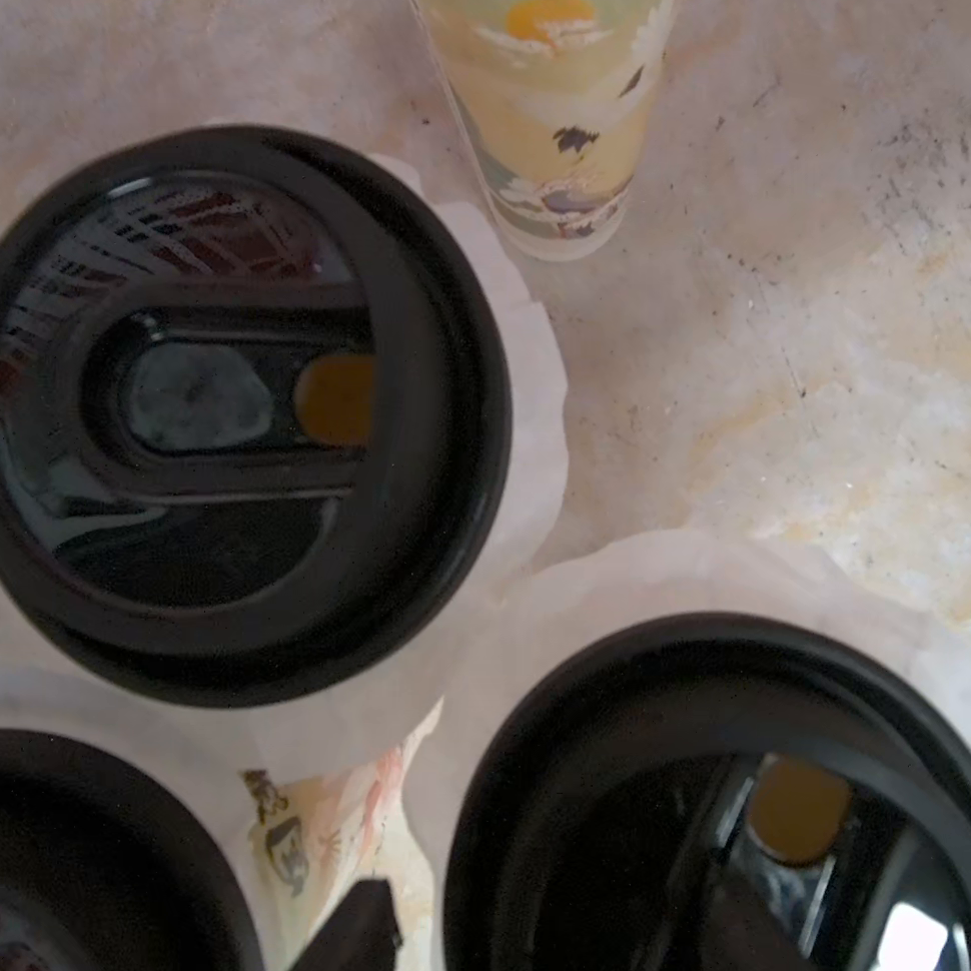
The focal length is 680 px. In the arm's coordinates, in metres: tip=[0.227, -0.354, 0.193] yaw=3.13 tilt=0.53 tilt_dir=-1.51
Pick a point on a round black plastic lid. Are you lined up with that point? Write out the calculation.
Round black plastic lid: at (636, 754)
Going straight down, the gripper lands at: (542, 914)
Offset right in the image ≈ 0.013 m
Offset up in the image ≈ 0.022 m
Image right, in the arm's axes = (cos(yaw), sin(yaw)) = (cos(3.13), sin(3.13)) = (-1.000, 0.012)
Image up, in the arm's axes = (-sin(yaw), cos(yaw)) = (-0.012, -1.000)
Move = offset right · image right + offset up · image up = 0.013 · (-1.000, 0.012) + 0.022 · (-0.012, -1.000) = (-0.013, -0.022) m
Target = tip + move = (0.227, -0.354) + (-0.013, -0.022) = (0.214, -0.376) m
Length of the move = √((-0.013)² + (-0.022)²) = 0.026 m
Lined up (within 0.02 m)? 0.026 ≥ 0.02, so no
